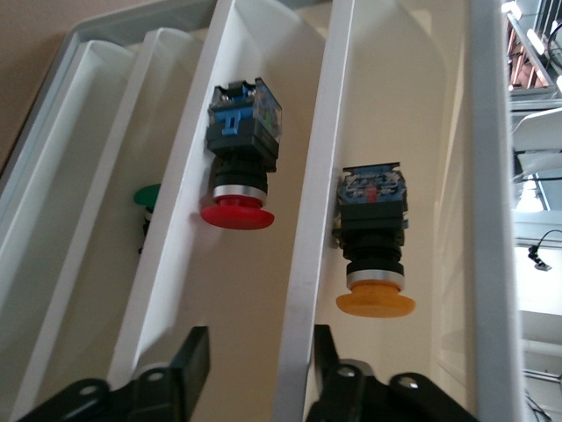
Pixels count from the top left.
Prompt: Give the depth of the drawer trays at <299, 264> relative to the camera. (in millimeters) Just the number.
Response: 140

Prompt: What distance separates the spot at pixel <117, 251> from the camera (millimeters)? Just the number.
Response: 206

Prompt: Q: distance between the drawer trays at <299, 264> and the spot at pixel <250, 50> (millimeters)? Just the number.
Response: 145

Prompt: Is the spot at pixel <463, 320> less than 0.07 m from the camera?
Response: no

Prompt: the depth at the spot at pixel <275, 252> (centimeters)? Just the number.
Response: 22.2

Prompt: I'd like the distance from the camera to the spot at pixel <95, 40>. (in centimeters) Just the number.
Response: 25.2

